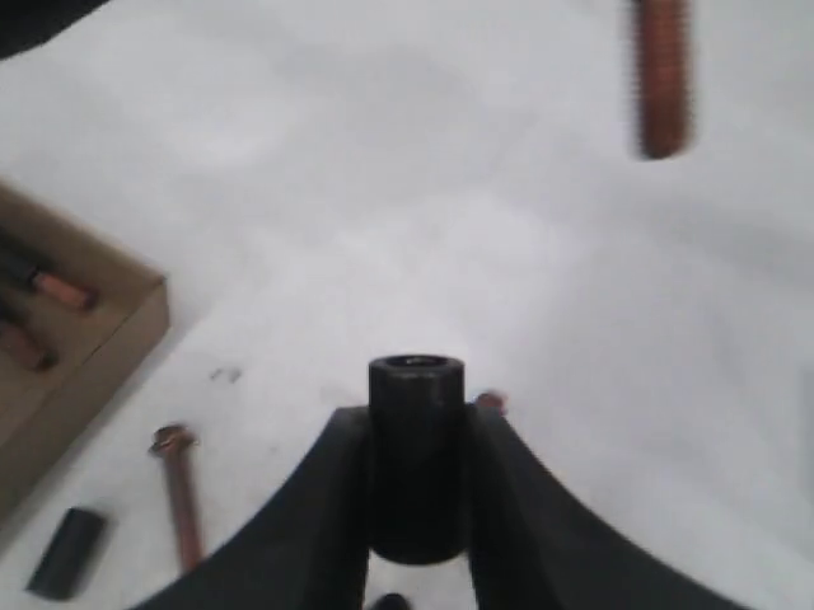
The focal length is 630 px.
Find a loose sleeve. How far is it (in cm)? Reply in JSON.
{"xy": [66, 552], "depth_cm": 29.3}
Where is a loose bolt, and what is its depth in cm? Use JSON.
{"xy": [178, 496], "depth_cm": 32.8}
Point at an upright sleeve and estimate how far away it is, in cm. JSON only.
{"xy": [416, 488], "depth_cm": 10.4}
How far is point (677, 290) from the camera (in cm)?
55.5
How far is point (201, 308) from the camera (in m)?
0.408
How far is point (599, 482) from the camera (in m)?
0.410
